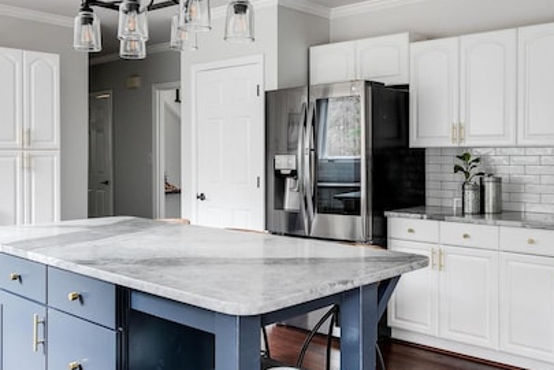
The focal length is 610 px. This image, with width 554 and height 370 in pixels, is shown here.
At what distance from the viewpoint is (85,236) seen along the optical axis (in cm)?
275

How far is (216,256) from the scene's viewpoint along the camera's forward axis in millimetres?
2233

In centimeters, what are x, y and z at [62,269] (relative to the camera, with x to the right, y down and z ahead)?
(-78, 30, 220)

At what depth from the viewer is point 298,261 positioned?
7.10 ft

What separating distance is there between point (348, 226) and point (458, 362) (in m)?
1.08

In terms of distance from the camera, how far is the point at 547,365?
3.56 meters

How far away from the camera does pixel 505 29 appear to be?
4004 mm

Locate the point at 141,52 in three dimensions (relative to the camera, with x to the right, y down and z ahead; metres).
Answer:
(-0.59, -0.58, 2.62)

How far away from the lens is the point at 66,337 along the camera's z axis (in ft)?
7.29

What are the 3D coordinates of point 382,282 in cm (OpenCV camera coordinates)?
(38, 36, 226)

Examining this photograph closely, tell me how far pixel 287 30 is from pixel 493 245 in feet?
7.36

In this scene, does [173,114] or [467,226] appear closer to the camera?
[467,226]

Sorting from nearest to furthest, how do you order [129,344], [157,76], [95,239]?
[129,344], [95,239], [157,76]

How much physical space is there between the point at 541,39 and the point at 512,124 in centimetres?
54

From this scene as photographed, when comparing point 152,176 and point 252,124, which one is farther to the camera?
point 152,176

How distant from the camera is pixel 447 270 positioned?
391cm

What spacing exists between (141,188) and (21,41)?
7.59ft

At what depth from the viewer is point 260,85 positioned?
4802 millimetres

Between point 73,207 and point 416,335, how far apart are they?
10.9ft

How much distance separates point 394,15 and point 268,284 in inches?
137

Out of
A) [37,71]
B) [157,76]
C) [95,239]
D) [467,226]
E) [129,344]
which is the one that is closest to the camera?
[129,344]

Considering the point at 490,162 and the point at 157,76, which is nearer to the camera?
the point at 490,162

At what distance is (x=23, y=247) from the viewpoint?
7.97 ft
